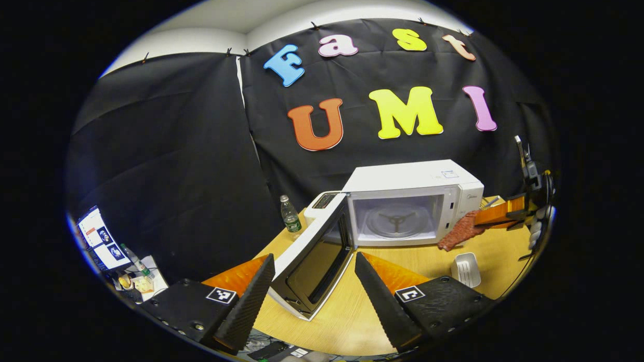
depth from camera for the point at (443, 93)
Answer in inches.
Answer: About 22.1 inches.
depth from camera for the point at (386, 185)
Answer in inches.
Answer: About 16.9 inches.
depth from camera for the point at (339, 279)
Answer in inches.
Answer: About 15.5 inches.
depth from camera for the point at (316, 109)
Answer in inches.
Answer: About 31.1 inches.
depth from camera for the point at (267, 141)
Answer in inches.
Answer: About 34.5 inches.
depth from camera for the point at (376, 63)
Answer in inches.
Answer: About 24.2 inches.
